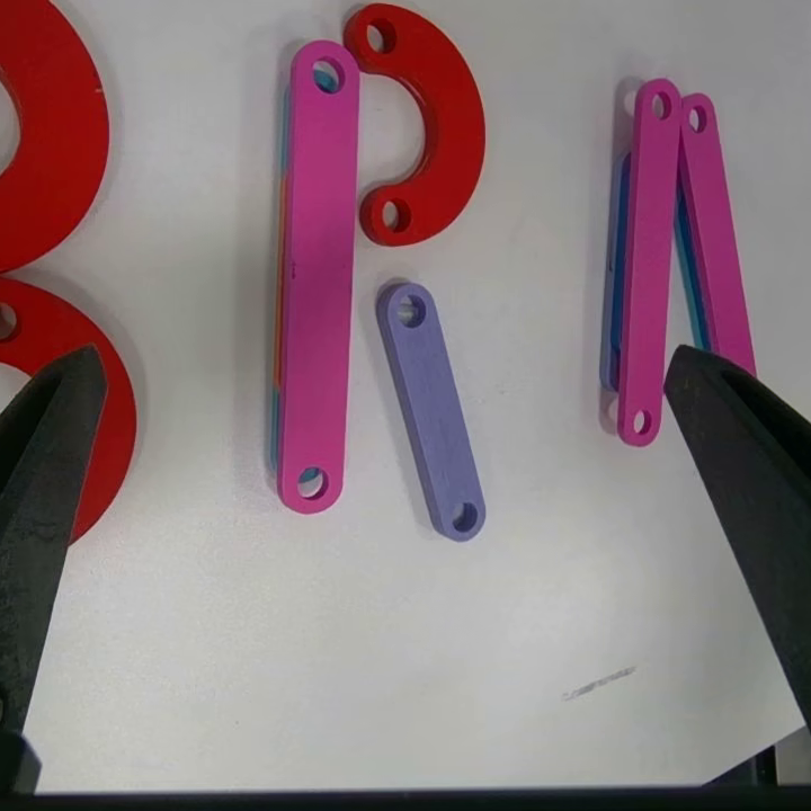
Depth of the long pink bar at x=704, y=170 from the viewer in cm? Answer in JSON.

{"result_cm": 26.9}

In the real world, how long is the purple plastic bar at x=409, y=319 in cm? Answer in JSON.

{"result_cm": 8.6}

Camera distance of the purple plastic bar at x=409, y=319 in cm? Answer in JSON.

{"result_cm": 22.8}

